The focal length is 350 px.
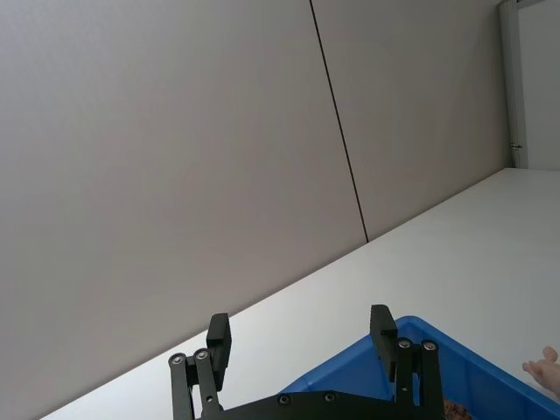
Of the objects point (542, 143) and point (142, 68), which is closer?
point (142, 68)

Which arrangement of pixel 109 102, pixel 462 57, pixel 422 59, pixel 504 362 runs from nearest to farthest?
pixel 504 362
pixel 109 102
pixel 422 59
pixel 462 57

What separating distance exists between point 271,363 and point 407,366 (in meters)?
0.32

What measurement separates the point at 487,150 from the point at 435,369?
0.76m

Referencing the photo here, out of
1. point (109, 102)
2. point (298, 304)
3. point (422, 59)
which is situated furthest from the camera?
point (422, 59)

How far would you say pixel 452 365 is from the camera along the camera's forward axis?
0.29 metres

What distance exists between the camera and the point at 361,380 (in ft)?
1.02

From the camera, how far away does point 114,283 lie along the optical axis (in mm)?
463

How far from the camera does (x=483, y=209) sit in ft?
2.14

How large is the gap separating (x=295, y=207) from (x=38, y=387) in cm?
42.7

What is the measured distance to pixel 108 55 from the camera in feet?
1.40

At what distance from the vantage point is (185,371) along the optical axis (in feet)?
0.49

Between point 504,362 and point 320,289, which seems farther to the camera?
point 320,289

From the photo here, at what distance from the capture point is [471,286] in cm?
46.1

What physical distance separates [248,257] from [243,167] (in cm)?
14.3

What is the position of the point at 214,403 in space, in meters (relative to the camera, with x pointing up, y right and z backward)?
(-0.081, -0.027, -0.139)

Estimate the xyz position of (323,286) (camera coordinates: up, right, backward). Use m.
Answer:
(-0.132, 0.067, -0.557)

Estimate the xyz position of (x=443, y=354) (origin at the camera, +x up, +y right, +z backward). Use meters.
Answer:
(-0.130, 0.141, -0.297)

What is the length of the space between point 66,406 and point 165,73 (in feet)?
1.52

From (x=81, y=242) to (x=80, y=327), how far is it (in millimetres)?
115

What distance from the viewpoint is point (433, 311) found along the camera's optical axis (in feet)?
1.43

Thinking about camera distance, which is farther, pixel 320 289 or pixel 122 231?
pixel 320 289

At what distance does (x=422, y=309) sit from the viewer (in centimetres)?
44.8
